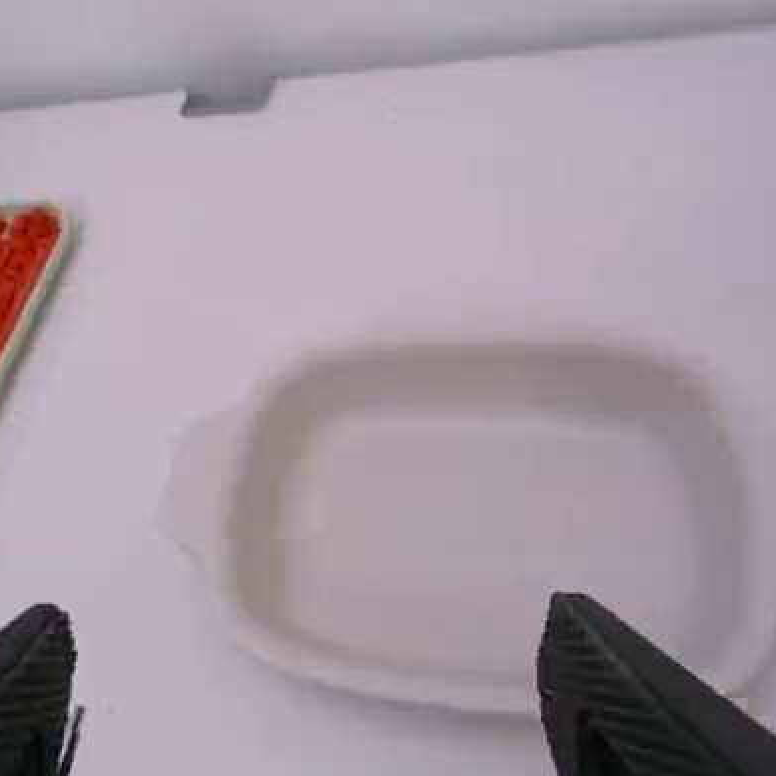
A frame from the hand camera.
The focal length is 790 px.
Question: Looking at this frame, should the TCP go left to align with the white dish at x=501, y=517? (yes/no)
Answer: No.

Question: What's the approach-axis offset to the white dish at x=501, y=517 from the fingertips (metres)?
Answer: 0.186 m.

